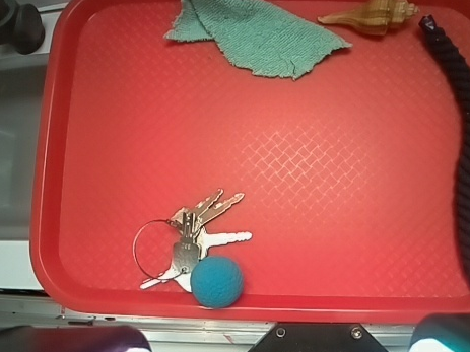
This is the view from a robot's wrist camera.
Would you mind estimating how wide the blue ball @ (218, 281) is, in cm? Around 4.3 centimetres across.
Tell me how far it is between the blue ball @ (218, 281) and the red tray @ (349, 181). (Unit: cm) Best guess: 14.5 centimetres.
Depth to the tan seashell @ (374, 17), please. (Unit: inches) About 11.8 inches.
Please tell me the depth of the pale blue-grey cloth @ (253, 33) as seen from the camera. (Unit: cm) Around 31.0 centimetres.
